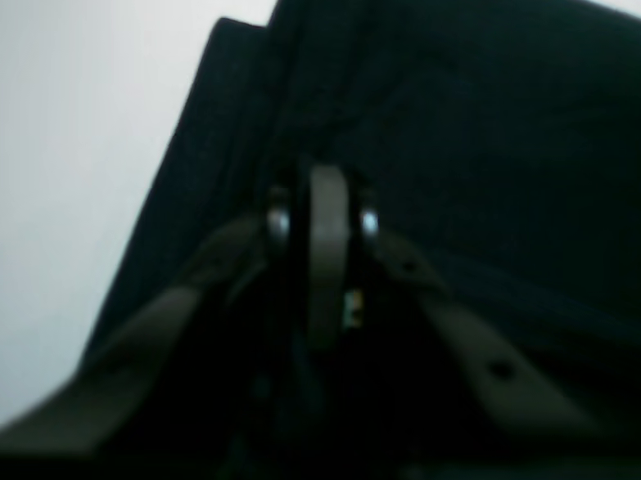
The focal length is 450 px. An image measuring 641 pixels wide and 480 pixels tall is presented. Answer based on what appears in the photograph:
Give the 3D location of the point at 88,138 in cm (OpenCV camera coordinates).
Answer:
(-8.3, -3.6, 15.6)

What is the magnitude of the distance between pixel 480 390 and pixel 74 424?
0.051 m

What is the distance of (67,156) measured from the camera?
0.510 feet

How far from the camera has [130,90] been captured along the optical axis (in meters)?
0.158

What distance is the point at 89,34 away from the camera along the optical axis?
0.505 ft

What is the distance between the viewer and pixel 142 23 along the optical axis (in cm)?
15.7

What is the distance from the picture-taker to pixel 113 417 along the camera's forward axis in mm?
54

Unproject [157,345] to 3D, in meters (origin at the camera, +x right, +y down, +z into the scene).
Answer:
(-0.025, 0.016, 0.067)

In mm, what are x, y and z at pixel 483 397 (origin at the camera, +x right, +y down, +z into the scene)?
(21, 21, 60)

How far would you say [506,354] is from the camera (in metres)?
0.068

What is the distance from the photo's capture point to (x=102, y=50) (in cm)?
15.5

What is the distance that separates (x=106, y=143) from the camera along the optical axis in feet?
0.516

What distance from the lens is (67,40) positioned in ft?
0.502
